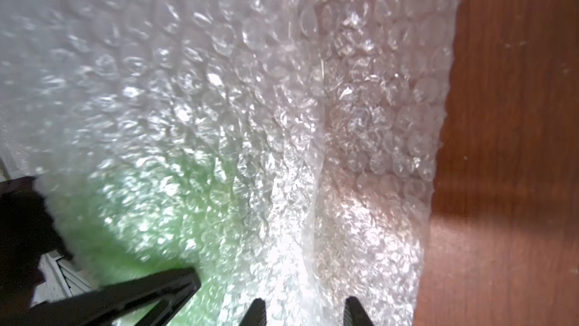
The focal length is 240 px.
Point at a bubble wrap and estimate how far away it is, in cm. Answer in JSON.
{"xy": [235, 59], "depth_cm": 9.0}
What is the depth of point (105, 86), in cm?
9.4
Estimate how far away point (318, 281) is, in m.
0.140
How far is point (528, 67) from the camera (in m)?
0.081
